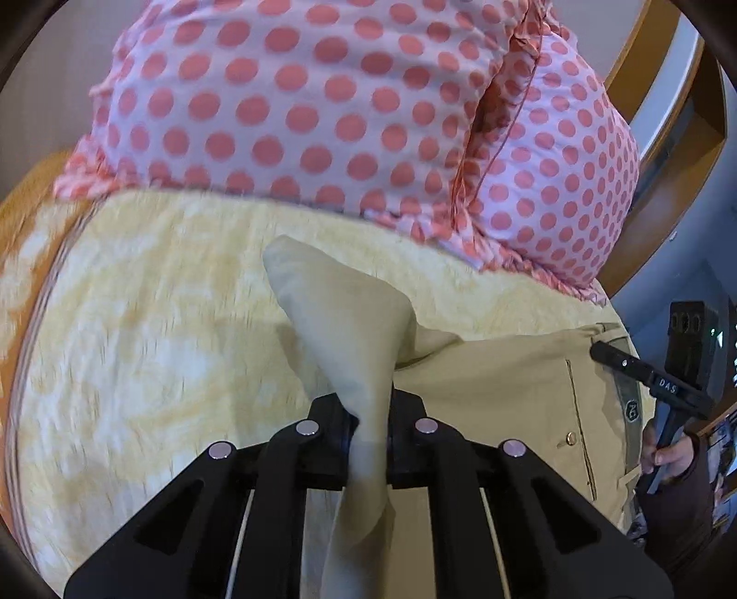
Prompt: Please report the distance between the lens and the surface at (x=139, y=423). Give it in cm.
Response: Somewhere near 10.0 cm.

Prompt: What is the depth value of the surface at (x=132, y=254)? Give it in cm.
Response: Depth: 15.5 cm.

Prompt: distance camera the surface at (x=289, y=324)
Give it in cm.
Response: The camera is 17.7 cm from the surface at (x=289, y=324).

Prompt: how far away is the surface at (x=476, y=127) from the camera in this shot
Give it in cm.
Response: That's 34.9 cm.

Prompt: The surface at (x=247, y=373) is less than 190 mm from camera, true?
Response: Yes

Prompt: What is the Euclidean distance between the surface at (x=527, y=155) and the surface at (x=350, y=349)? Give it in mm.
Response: Around 378 mm.

